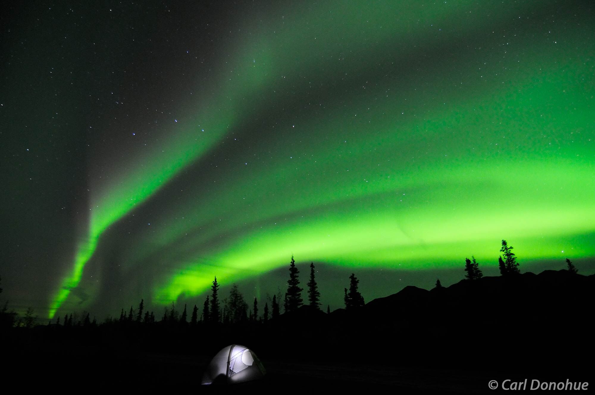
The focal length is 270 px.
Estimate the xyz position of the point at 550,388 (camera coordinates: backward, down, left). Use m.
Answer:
(-9.09, 6.31, -8.38)

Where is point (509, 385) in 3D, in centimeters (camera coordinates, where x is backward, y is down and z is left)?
(-946, 647, -730)

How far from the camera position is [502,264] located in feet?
205

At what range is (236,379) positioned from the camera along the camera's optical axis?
479 inches

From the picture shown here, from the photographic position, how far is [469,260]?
73938 mm

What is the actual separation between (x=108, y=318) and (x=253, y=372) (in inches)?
2748

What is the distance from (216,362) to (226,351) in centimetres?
59

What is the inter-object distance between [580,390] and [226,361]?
1283cm

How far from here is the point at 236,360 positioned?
12602 mm

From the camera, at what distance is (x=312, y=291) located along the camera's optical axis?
213ft

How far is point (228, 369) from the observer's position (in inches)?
484

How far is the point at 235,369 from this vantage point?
40.5 feet

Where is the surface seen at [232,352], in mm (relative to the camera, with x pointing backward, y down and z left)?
(-12938, 7306, 3075)

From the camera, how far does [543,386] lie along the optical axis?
9250 mm

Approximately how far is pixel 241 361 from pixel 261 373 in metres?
1.24

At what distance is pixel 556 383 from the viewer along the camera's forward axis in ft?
31.0
